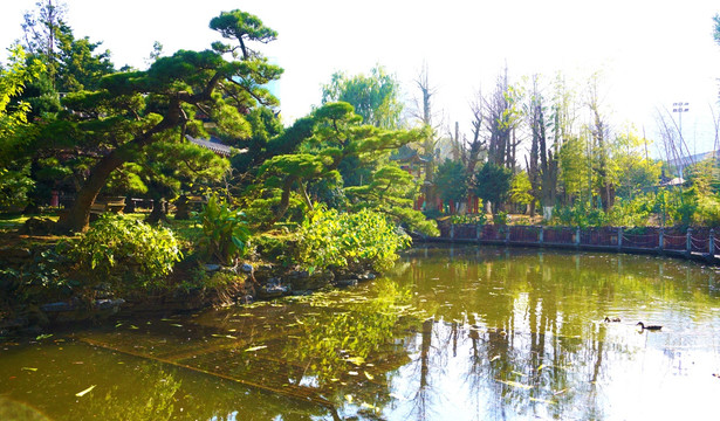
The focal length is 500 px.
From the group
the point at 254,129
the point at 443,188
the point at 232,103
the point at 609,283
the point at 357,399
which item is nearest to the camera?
the point at 357,399

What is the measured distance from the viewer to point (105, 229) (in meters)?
7.40

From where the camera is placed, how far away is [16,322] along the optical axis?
6.51 meters

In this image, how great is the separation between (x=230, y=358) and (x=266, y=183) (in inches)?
246

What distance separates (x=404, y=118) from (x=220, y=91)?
3267 centimetres

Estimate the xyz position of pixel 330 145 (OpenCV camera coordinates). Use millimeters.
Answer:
(-1236, -2743, 21031)

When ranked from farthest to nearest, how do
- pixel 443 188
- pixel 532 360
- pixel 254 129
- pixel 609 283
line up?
pixel 443 188 > pixel 254 129 > pixel 609 283 > pixel 532 360

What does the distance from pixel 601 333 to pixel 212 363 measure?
16.8 feet

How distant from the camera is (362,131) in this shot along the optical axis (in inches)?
501

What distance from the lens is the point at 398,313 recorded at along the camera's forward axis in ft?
26.9

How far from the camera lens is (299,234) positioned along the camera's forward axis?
10367 millimetres

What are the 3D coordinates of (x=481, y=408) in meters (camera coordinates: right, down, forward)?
(1.06, 1.74, 4.36)

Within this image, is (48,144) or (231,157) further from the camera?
(231,157)

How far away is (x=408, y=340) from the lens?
257 inches

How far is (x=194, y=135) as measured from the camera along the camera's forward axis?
10.9m

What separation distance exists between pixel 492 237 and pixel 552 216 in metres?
3.17

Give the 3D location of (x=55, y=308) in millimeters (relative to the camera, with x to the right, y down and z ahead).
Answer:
(-4201, 1349, 6875)

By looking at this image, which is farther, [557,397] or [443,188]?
[443,188]

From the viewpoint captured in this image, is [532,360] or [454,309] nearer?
[532,360]

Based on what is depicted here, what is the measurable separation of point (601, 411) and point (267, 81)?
7.33 m

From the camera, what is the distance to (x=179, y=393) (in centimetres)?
461

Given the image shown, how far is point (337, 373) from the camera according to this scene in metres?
5.20

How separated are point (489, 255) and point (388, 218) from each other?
505 centimetres
